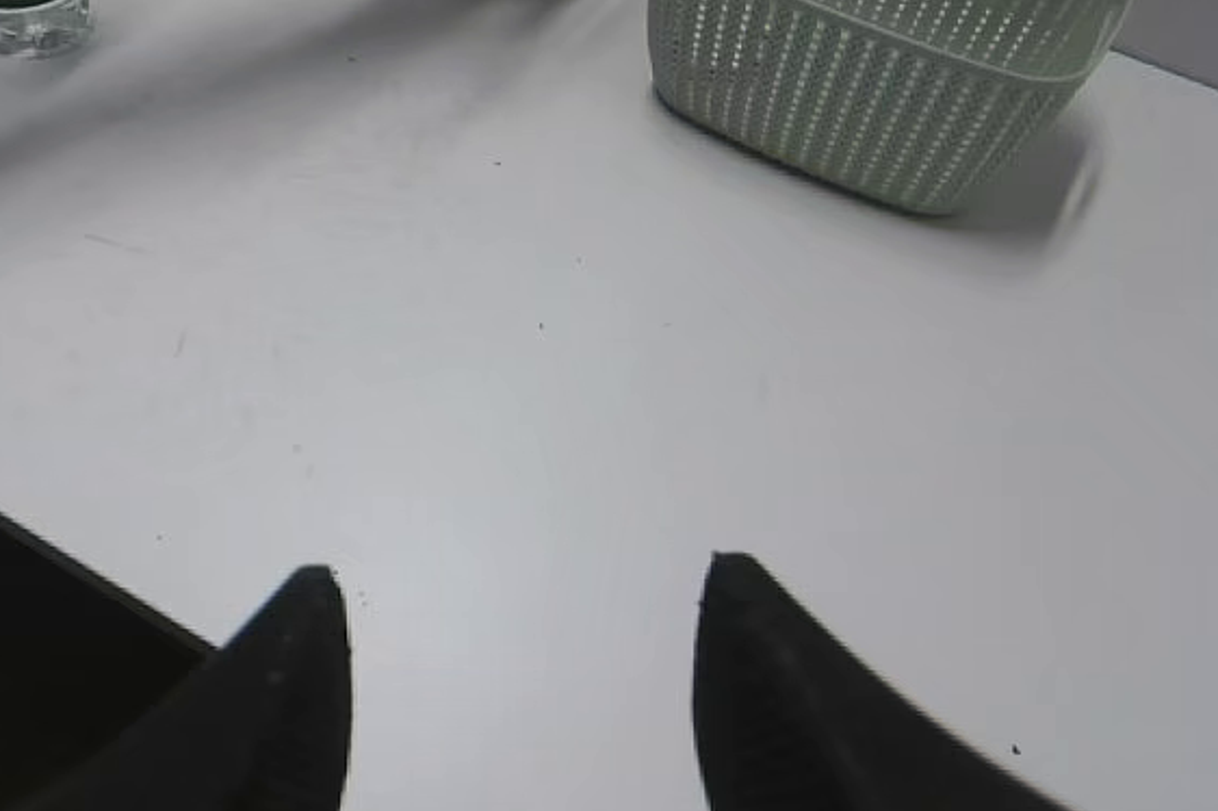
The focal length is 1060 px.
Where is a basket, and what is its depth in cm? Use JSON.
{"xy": [889, 70], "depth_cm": 44.5}
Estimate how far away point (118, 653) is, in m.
1.07
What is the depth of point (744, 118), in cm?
50.7
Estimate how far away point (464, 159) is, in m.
0.50
